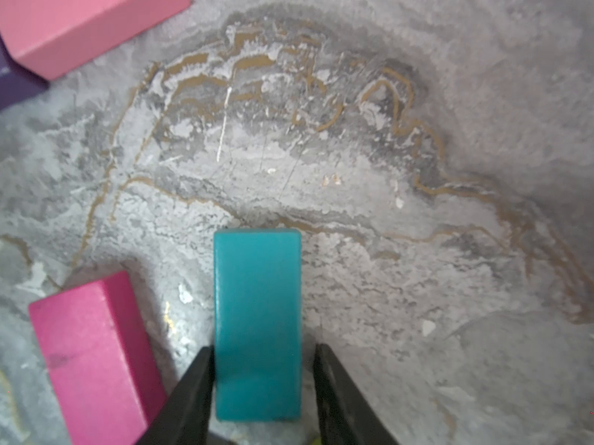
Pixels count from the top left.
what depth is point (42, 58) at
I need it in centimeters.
Approximately 7.4 cm.
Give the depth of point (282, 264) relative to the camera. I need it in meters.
It's 0.080 m away.
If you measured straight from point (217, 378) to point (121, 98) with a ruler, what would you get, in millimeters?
Best guess: 99 mm.
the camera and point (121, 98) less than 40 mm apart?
No.
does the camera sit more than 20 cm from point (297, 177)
No.
